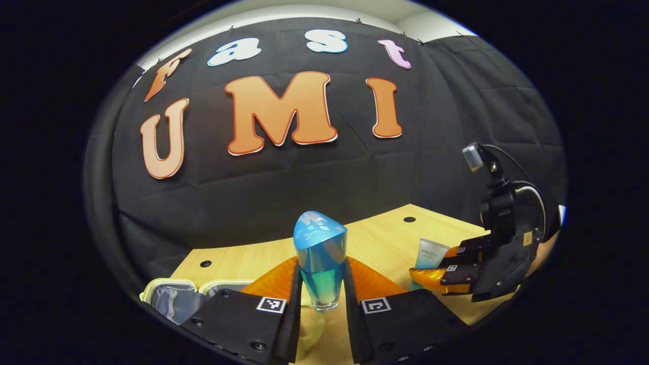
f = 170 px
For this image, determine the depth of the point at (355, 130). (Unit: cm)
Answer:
Approximately 60 cm.
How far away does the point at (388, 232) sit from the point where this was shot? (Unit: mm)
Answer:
Approximately 546 mm.
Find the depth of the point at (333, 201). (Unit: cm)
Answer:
Approximately 64 cm.
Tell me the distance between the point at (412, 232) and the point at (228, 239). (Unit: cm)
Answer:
Approximately 74 cm.
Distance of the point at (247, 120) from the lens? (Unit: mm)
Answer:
Approximately 461 mm.
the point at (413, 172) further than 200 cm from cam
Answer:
No.
